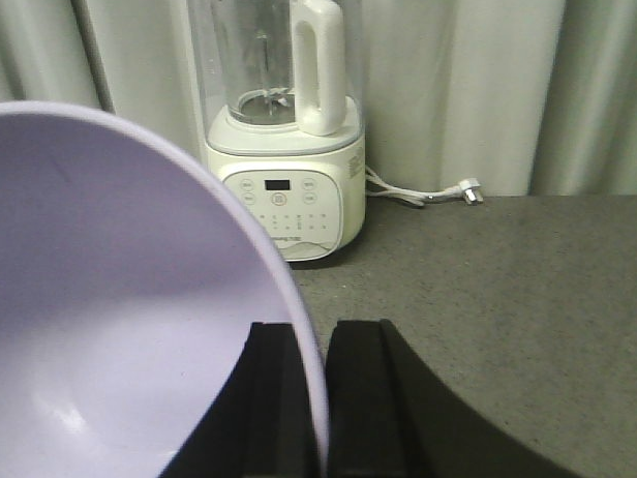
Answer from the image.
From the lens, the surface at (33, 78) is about 30 in away.
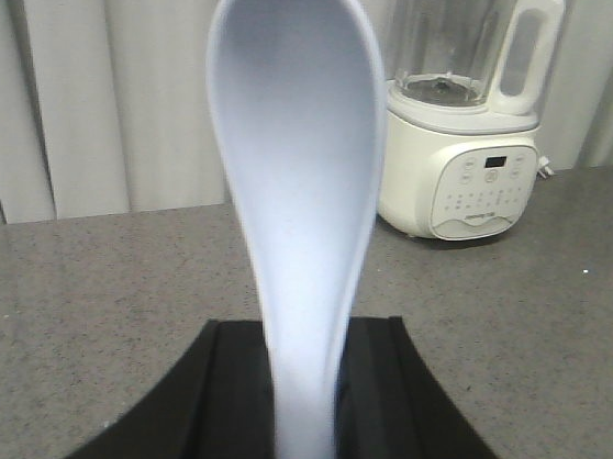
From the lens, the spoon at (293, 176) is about 5 in away.
